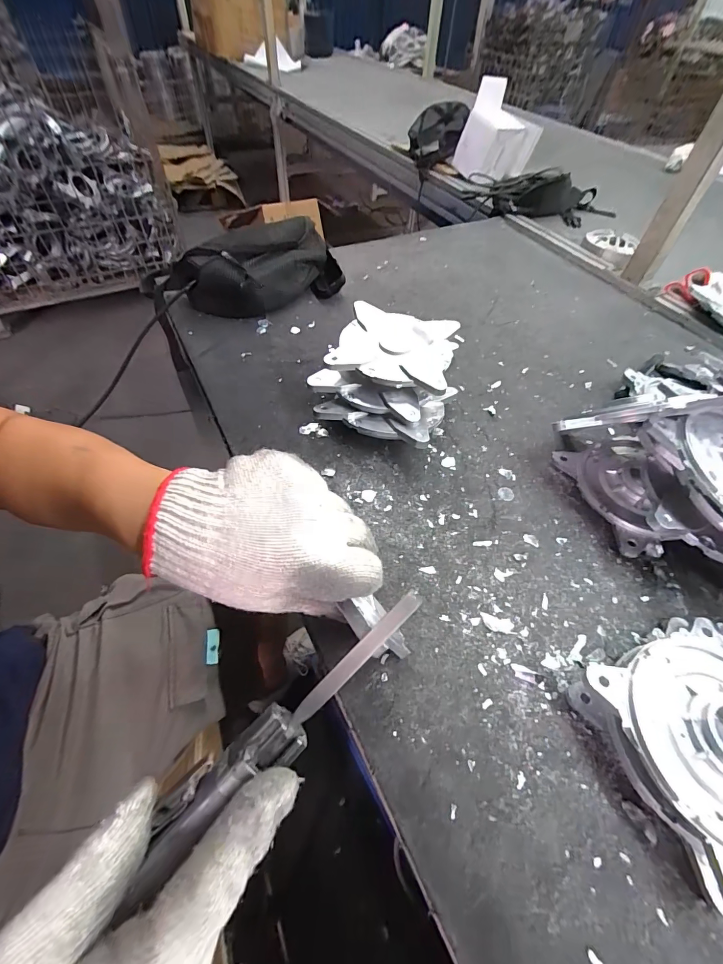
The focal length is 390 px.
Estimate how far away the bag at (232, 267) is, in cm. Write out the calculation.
Opposite edges: (155, 300), (329, 249)
True size ≈ 30.3 cm
Size in pixels = √((329 − 155)² + (300 − 249)²) = 181 px
Distance from the camera = focal length × true size ÷ size in pixels = 390 × 30.3 ÷ 181 = 65.3 cm
